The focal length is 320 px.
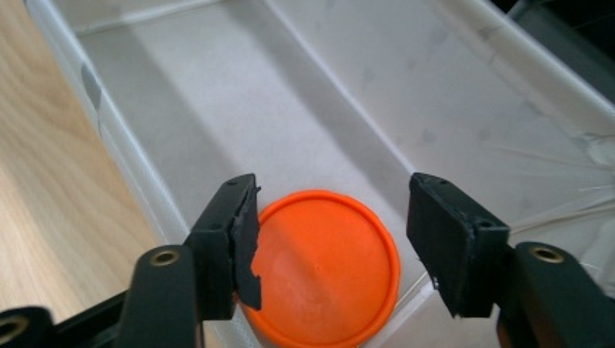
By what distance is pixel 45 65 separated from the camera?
33.9cm

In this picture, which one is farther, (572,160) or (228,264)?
(572,160)

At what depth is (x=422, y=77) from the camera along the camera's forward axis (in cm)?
32.3

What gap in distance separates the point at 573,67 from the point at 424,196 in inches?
64.53

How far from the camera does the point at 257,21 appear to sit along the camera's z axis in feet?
1.43

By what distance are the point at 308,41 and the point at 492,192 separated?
0.29 m

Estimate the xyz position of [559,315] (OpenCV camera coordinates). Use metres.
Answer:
(0.041, 0.023, 0.051)

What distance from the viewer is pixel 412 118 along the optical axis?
0.36 m

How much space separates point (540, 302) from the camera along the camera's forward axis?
0.05 m

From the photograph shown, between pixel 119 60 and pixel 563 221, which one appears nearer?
pixel 563 221

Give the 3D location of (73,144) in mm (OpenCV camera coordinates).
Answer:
(-230, -29, 308)

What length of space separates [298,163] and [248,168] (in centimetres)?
5.6

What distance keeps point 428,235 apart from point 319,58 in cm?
38.0

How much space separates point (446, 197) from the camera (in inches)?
3.32

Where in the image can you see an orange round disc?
(327,264)

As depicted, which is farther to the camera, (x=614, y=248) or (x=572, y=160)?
(x=572, y=160)

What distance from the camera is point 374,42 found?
1.145ft

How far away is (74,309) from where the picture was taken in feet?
0.82
